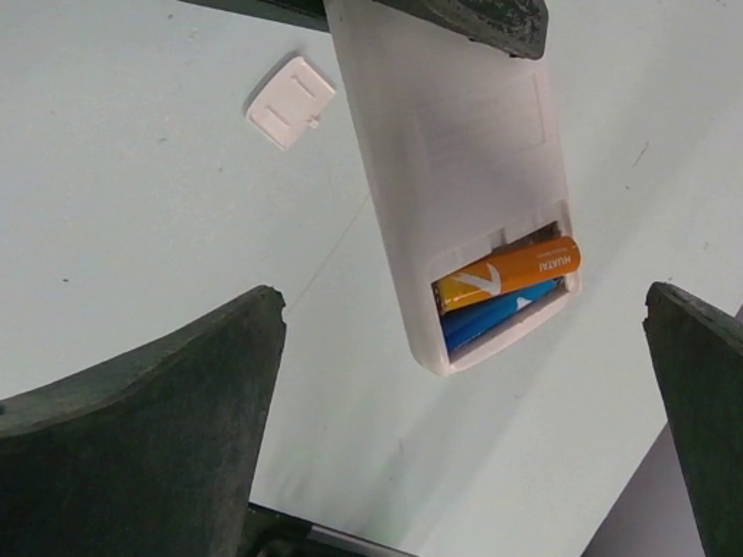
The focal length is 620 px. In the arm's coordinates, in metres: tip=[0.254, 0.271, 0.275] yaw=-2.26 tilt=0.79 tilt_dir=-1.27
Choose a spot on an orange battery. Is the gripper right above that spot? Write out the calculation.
Orange battery: at (512, 270)
Spot straight below the gripper: (459, 292)
Offset right in the picture ≈ 0.015 m
Offset up in the picture ≈ 0.004 m
Picture right, in the arm's axes = (cos(yaw), sin(yaw)) = (cos(-2.26), sin(-2.26)) = (-0.636, -0.772)
Picture up, in the arm's axes = (-sin(yaw), cos(yaw)) = (0.772, -0.636)
Move = offset right × picture right + offset up × picture up = 0.015 × (-0.636, -0.772) + 0.004 × (0.772, -0.636) = (-0.006, -0.014) m
New position = tip + move = (0.254, 0.271) + (-0.006, -0.014) = (0.248, 0.257) m
Length of the move = √((-0.006)² + (-0.014)²) = 0.015 m
Lined up (within 0.02 m)? 0.015 < 0.02, so yes
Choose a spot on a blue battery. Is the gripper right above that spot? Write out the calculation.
Blue battery: at (466, 322)
Spot straight below the gripper: (459, 292)
Offset right in the picture ≈ 0.003 m
Offset up in the picture ≈ -0.009 m
Picture right, in the arm's axes = (cos(yaw), sin(yaw)) = (cos(-2.26), sin(-2.26)) = (-0.636, -0.772)
Picture up, in the arm's axes = (-sin(yaw), cos(yaw)) = (0.772, -0.636)
Move = offset right × picture right + offset up × picture up = 0.003 × (-0.636, -0.772) + (-0.009) × (0.772, -0.636) = (-0.009, 0.003) m
New position = tip + move = (0.254, 0.271) + (-0.009, 0.003) = (0.245, 0.274) m
Length of the move = √((-0.009)² + 0.003²) = 0.009 m
Lined up (within 0.02 m)? 0.009 < 0.02, so yes
